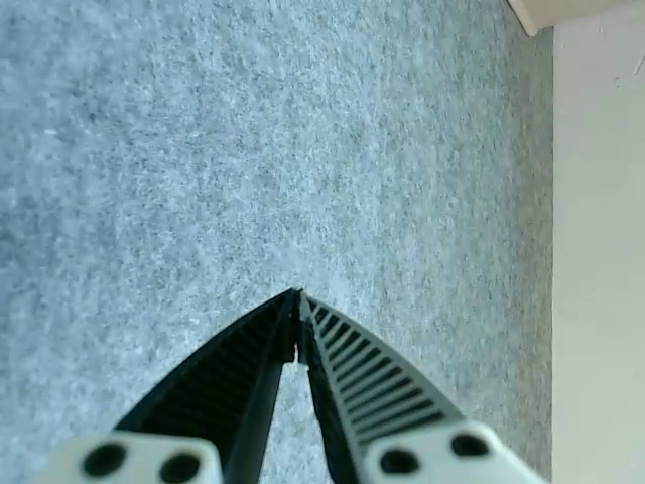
camera range to the point at x=362, y=347	4 inches
the point at x=406, y=191 depth (from camera)	9 inches
the point at x=406, y=191 to the point at x=632, y=43 dist	14 inches
distance from camera to the point at x=592, y=391	17 inches
